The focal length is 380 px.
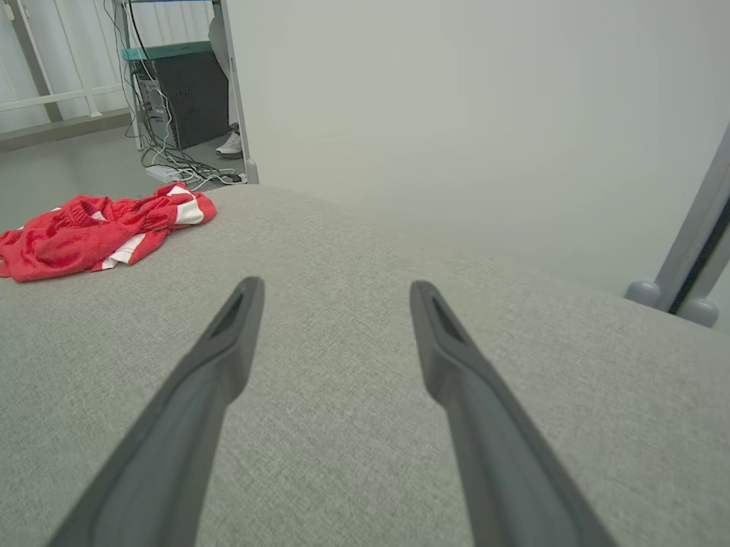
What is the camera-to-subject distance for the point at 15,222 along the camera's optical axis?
1401mm

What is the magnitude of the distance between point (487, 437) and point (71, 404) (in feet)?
0.906

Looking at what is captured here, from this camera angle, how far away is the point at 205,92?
6.464ft

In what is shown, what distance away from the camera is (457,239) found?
740 millimetres

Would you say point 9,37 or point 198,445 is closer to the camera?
point 198,445

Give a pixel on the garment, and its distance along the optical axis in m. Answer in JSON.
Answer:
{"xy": [91, 235], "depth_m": 0.357}

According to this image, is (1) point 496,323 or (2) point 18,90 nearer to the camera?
(1) point 496,323

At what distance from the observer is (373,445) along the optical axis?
0.673 feet

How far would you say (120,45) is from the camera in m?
1.683

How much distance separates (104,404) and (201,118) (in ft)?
7.051

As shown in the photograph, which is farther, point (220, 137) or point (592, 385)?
point (220, 137)

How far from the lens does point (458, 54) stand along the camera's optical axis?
0.590m

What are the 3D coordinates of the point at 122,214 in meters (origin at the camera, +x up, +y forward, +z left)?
(0.072, 0.430, 0.297)

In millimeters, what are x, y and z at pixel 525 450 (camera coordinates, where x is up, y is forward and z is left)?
(-30, 63, -27)

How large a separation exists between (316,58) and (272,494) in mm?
812

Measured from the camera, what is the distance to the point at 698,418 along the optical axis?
224 mm

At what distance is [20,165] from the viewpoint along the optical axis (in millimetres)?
1933

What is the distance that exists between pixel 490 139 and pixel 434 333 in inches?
24.03
